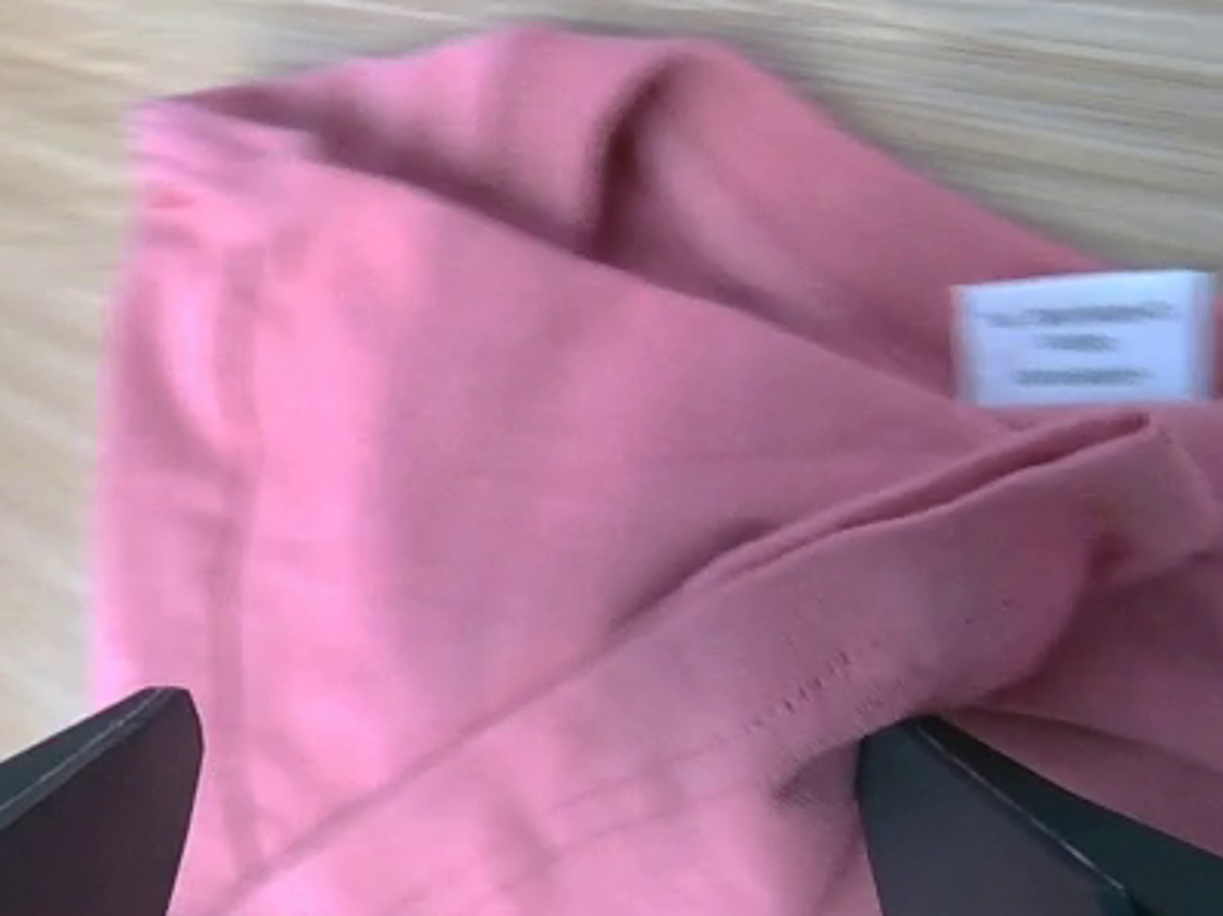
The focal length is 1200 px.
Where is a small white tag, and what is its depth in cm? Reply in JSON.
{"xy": [1126, 335], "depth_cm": 13.6}
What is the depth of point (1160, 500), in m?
0.124
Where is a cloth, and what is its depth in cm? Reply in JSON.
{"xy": [553, 491], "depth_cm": 17.1}
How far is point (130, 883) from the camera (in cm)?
12.4
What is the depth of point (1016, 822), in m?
0.098
